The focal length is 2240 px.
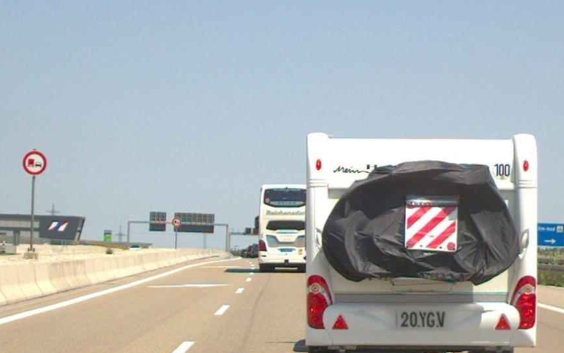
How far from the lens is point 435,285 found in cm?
2059

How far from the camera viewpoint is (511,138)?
20893mm

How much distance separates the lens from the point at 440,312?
20644 mm

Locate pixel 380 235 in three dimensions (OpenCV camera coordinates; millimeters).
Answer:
(888, 527, 20223)

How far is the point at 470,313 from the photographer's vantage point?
2062cm

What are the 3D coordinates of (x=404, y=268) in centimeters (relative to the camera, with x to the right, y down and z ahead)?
(110, 82, 2010)

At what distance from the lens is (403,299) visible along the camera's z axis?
67.9 ft

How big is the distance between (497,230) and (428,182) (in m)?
0.76

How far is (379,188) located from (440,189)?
559mm

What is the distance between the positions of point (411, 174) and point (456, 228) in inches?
24.8

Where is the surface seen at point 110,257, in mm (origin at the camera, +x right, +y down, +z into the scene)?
(-5474, 2578, 71943)

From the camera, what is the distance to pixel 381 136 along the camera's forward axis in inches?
827

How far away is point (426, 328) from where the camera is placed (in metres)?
20.7

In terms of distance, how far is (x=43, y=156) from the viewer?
221ft

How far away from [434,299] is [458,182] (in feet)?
3.79

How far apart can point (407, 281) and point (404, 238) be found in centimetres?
39

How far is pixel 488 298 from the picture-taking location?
20.7 m
